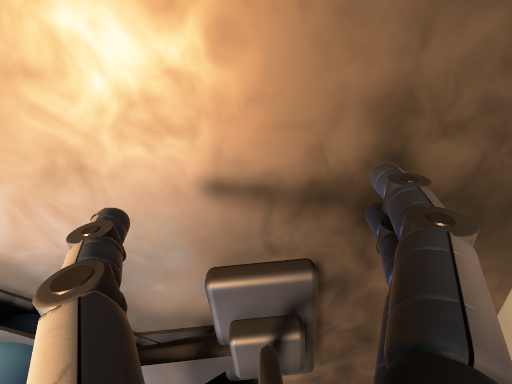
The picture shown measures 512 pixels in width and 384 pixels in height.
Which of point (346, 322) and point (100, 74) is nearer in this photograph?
point (100, 74)

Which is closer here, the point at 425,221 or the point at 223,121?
the point at 425,221

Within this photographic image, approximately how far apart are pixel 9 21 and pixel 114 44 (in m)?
0.07

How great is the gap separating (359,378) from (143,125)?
18.11 inches

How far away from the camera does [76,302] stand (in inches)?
2.51

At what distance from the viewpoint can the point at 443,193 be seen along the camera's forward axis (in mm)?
225

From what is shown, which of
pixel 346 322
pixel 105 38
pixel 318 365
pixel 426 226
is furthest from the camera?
pixel 318 365

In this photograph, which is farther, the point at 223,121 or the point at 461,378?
the point at 223,121

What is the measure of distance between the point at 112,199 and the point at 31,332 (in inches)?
6.95

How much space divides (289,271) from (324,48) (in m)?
0.20

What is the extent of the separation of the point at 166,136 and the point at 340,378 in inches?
16.74

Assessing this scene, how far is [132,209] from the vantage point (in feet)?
0.71

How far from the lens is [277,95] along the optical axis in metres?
0.18

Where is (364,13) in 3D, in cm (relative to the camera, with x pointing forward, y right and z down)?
(16.1, 7.6, -12.6)

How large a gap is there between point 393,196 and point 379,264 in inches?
8.01

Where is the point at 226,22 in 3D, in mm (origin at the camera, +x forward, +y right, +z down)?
(160, -21, -118)

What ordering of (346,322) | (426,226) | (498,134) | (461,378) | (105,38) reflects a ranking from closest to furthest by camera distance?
(461,378), (426,226), (105,38), (498,134), (346,322)

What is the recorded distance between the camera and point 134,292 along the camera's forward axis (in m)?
0.26

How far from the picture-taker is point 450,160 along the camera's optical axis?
211 mm

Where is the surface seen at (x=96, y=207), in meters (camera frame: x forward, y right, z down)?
(0.214, -0.149, 0.014)

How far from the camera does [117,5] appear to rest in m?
0.15

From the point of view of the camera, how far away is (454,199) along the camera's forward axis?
0.750 feet

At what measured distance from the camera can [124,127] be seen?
0.609 feet
